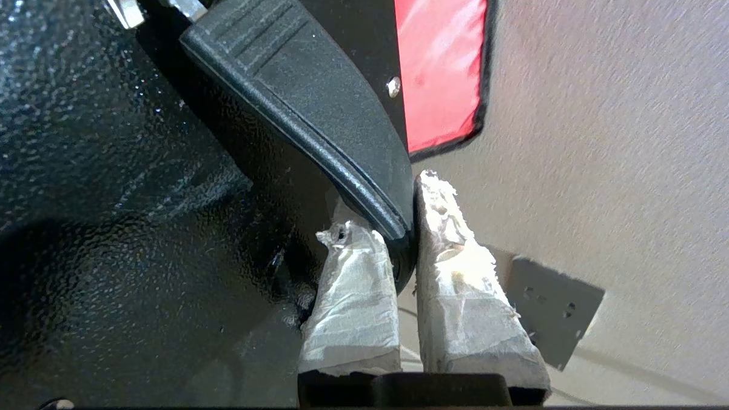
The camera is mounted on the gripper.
Checking the point at column 595, row 287 against the point at column 234, row 257, the one with less depth is the point at column 234, row 257.
The point at column 682, row 304 has a depth from the camera of 37.1 centimetres.
Relative to the camera, the point at column 252, row 231 sits at a depth of 11.4 centimetres.
Relative to the camera, the point at column 601, row 170 is deeper than the point at column 675, row 18 by 8.6 centimetres.
The point at column 161, row 173 lies at roughly 8.8 centimetres from the camera.
